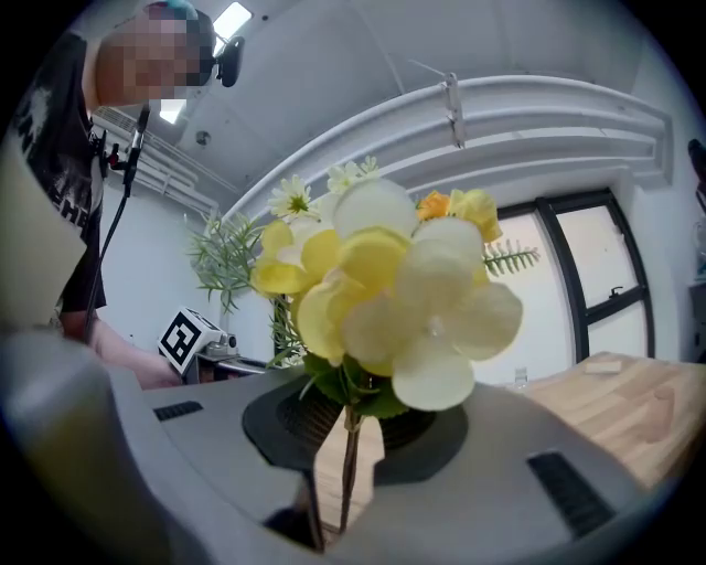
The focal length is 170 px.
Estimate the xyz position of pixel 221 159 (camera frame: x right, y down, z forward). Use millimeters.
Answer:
(-1811, -1633, 1595)

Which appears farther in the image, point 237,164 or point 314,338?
point 237,164

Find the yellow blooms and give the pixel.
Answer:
(385, 287)

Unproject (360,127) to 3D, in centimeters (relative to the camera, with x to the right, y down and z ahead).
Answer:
(2.6, -75.0, 65.0)

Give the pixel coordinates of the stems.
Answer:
[345,469]

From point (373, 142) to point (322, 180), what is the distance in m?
0.379

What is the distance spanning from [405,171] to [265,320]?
1894 millimetres

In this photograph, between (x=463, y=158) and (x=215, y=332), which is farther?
(x=463, y=158)

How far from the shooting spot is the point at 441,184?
89.9 centimetres

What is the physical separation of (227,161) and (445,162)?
2599 millimetres

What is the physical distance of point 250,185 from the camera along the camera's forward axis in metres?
2.030

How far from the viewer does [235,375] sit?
15.7cm

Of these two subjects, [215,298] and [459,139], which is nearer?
[459,139]

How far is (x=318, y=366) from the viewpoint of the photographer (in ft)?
0.258

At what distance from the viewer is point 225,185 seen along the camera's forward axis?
1931 mm

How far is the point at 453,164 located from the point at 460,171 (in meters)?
0.061

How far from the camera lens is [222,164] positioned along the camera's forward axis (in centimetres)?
167.3

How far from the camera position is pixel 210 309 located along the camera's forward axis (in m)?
1.716

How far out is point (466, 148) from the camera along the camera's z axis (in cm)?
72.7
